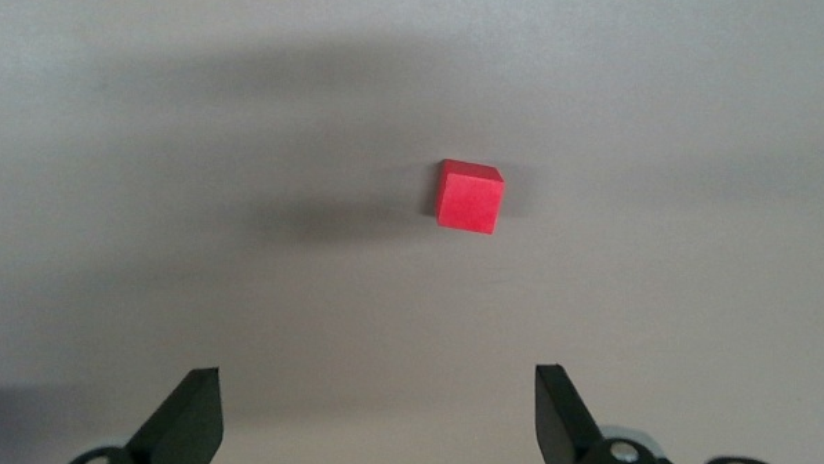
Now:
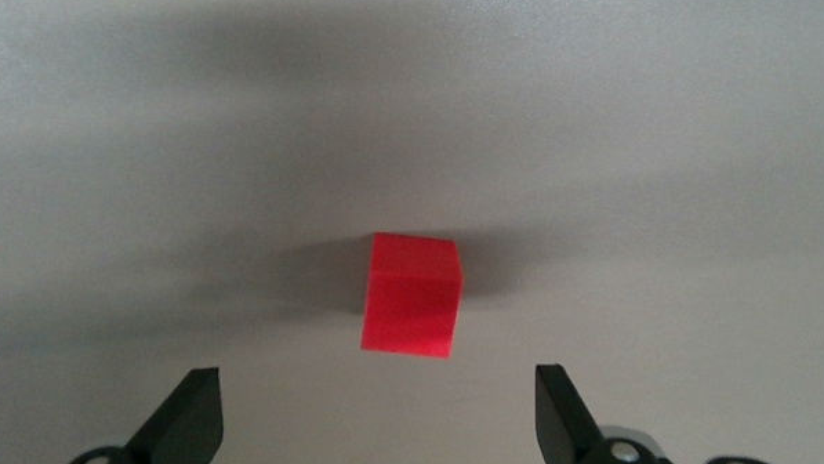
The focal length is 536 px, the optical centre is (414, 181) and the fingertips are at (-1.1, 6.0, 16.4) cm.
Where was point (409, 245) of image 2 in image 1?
[467, 166]
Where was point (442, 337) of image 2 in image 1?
[489, 220]
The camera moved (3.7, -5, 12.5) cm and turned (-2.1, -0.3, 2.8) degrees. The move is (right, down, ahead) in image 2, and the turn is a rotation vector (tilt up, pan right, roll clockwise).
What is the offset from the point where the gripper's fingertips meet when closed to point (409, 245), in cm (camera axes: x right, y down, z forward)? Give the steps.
In image 1: (467, 166)
Lens distortion: small
Corrected for the turn = (467, 166) rotated by (2.1, 0.3, -2.8) degrees = (469, 144)
Disparity in y = 144 - 245 = -101 px
Pixels from centre = 144 - 181 = -37 px
Depth = (focal length · move down - pixels from centre · move ahead) / disparity = (536 · (-5) - (-37) · 12.5) / (-101) = (-2680 - (-462.5)) / (-101) = -2217.5 / (-101) = 22.0 cm
Right of the camera = (x - centre x) · depth / focal length = (409 - 414) · 22.0 / 536 = -0.2 cm
Down from the camera = (y - centre y) · depth / focal length = (245 - 181) · 22.0 / 536 = 2.6 cm
Offset = (right, down, depth) - fingertips = (-0.2, 2.6, 22.0) - (-1.1, 6.0, 16.4) = (0.9, -3.4, 5.6) cm
Would the fingertips close on that exact spot? no
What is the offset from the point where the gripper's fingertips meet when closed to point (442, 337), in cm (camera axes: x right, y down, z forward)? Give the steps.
In image 1: (489, 220)
Lens distortion: small
Corrected for the turn = (489, 220) rotated by (2.1, 0.3, -2.8) degrees = (493, 197)
Disparity in y = 197 - 337 = -140 px
Pixels from centre = 197 - 181 = 16 px
Depth = (focal length · move down - pixels from centre · move ahead) / disparity = (536 · (-5) - 16 · 12.5) / (-140) = (-2680 - 200) / (-140) = -2880 / (-140) = 20.6 cm
Right of the camera = (x - centre x) · depth / focal length = (442 - 414) · 20.6 / 536 = 1.1 cm
Down from the camera = (y - centre y) · depth / focal length = (337 - 181) · 20.6 / 536 = 6.0 cm
Offset = (right, down, depth) - fingertips = (1.1, 6.0, 20.6) - (-1.1, 6.0, 16.4) = (2.2, 0.0, 4.2) cm
Would the fingertips close on that exact spot? no
